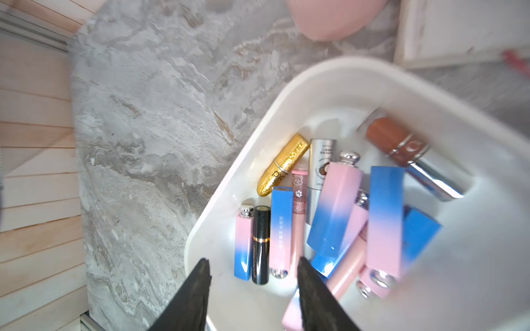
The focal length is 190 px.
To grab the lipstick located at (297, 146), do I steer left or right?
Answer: right
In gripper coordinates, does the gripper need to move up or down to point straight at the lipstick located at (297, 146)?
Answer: up
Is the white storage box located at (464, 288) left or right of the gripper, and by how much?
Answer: right: 15.8 centimeters
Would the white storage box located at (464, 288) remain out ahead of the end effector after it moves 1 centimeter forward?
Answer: yes
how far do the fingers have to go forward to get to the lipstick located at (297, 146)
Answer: 10.3 centimeters
